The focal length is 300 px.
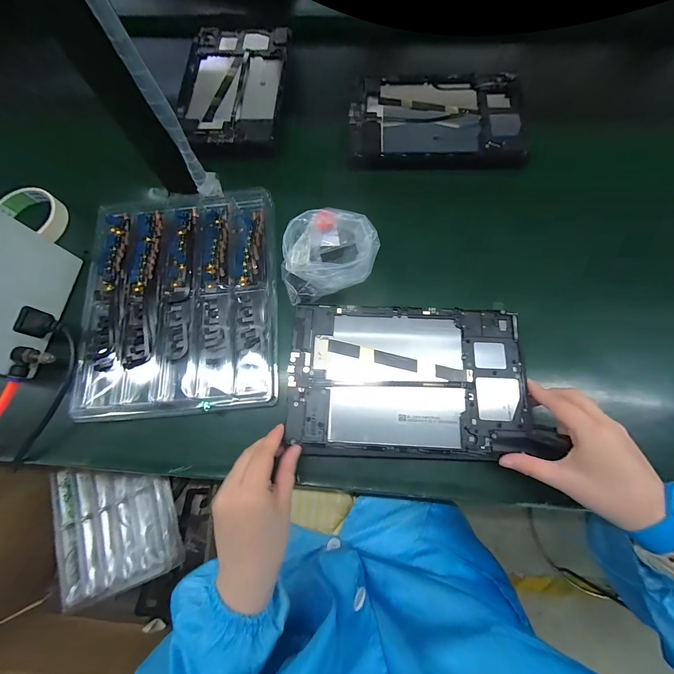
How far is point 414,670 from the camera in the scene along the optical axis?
0.714 feet

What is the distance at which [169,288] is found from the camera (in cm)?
36.3

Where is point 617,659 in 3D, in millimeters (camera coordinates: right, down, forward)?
(662, 761, 708)

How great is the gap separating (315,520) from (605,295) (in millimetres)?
557

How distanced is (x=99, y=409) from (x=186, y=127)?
15.67 inches

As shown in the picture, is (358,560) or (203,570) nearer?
(203,570)

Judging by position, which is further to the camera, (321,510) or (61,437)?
(321,510)

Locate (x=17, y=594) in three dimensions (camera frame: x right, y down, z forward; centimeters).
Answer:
(-55.9, 45.0, 52.4)

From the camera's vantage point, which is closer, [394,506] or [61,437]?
[61,437]

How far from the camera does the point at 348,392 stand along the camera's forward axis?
1.018ft

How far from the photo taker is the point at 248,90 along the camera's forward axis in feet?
1.466

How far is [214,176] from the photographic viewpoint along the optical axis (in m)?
0.410

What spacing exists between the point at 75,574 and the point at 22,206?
0.610 meters

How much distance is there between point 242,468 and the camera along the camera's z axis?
0.258m

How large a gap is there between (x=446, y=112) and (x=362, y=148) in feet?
0.445

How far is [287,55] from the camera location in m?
0.464

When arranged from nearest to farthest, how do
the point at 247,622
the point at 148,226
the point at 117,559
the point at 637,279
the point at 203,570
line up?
the point at 247,622 < the point at 203,570 < the point at 148,226 < the point at 637,279 < the point at 117,559

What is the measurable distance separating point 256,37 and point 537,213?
1.891 ft

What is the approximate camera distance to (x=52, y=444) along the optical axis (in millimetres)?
338

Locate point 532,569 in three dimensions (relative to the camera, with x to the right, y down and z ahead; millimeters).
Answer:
(563, 670, 862)

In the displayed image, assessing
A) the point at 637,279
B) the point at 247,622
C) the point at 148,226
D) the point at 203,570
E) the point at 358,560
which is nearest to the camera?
the point at 247,622

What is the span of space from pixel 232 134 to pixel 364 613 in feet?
1.915

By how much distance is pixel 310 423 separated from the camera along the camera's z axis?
0.990 ft
